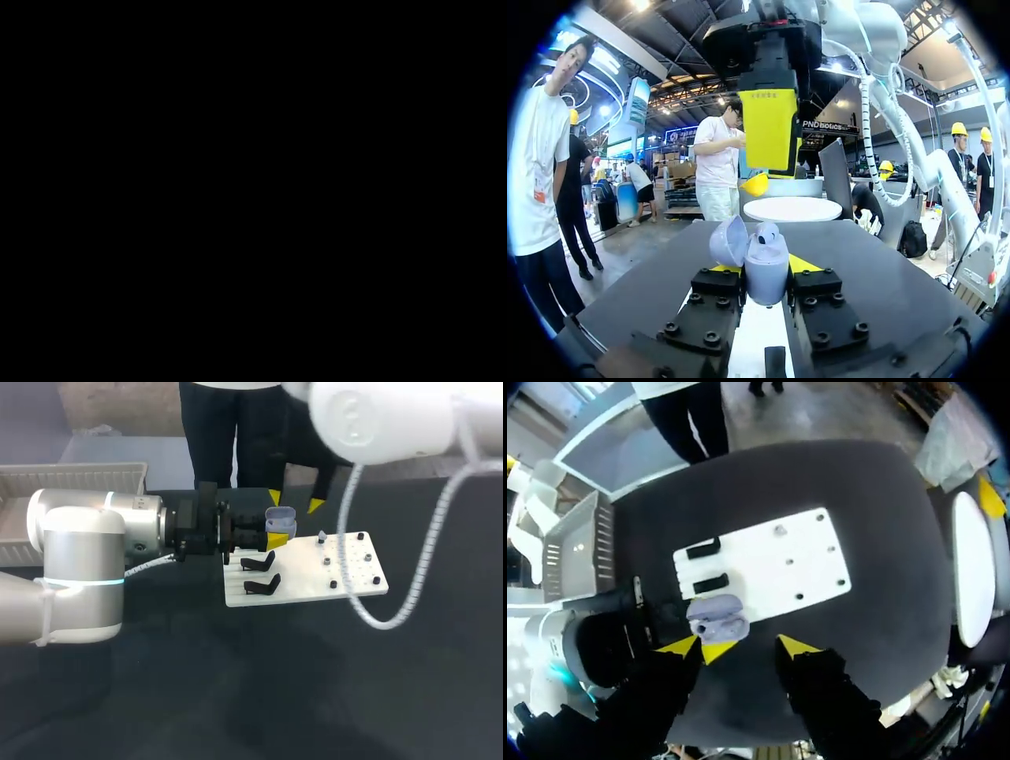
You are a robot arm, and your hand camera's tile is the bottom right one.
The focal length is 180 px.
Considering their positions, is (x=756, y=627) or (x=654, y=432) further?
(x=654, y=432)

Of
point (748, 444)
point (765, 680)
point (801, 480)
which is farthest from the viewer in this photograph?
point (748, 444)

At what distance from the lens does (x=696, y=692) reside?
0.966 ft

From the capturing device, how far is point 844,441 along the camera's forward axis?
0.327m

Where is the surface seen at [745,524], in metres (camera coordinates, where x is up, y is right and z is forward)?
(0.083, -0.022, 0.318)

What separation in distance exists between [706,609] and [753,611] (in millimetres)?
172

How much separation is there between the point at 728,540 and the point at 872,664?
14.87 inches

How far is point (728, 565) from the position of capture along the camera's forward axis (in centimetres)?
30.8

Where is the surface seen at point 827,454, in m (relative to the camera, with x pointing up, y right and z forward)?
(0.255, 0.158, 0.326)

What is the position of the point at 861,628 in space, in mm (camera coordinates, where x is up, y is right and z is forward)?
(-109, 198, 296)

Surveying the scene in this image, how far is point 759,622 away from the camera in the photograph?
0.996 feet

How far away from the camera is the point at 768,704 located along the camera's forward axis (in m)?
0.289

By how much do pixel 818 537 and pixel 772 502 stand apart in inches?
4.04

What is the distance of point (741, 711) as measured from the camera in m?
0.288

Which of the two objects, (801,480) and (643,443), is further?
(643,443)

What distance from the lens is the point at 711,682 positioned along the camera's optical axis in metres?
0.296

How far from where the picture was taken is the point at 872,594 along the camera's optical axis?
30.0 cm

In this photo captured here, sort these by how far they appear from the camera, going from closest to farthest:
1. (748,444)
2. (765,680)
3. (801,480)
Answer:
(765,680), (801,480), (748,444)

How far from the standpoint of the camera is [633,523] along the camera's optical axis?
1.073ft

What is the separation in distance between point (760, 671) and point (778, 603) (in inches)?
5.10

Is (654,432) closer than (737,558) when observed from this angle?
No

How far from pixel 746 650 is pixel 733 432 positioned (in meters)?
1.466

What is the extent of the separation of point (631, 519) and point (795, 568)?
1.191ft
